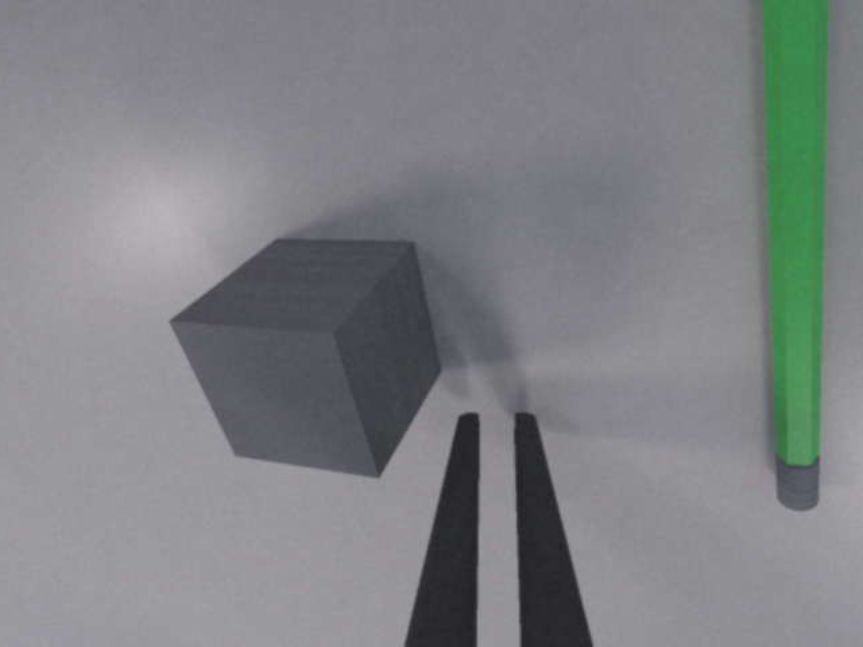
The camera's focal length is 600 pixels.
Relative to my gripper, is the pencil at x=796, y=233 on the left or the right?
The lateral correction needed for the pencil at x=796, y=233 is to the right.
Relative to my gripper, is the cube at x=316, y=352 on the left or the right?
The lateral correction needed for the cube at x=316, y=352 is to the left.
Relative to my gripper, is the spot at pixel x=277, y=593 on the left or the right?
The lateral correction needed for the spot at pixel x=277, y=593 is to the left.
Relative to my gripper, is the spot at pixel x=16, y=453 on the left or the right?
The lateral correction needed for the spot at pixel x=16, y=453 is to the left.
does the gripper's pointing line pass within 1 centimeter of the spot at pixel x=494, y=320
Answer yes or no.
No.
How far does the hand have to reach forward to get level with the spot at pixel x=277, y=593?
Moving straight along its axis, the tool tip reaches the level of the spot at pixel x=277, y=593 after 9 millimeters.
